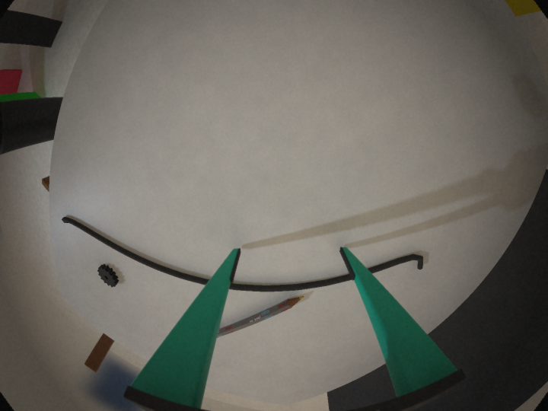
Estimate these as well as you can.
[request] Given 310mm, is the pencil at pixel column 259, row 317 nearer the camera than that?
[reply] yes
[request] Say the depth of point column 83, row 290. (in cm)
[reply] Estimated at 20.5cm.
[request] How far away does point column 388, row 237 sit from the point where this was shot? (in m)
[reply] Looks like 0.152m.
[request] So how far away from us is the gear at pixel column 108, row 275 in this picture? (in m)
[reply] Maybe 0.173m.
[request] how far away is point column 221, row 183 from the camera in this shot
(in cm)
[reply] 13.9cm, roughly.
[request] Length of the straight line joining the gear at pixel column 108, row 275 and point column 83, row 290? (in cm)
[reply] Approximately 12.6cm.
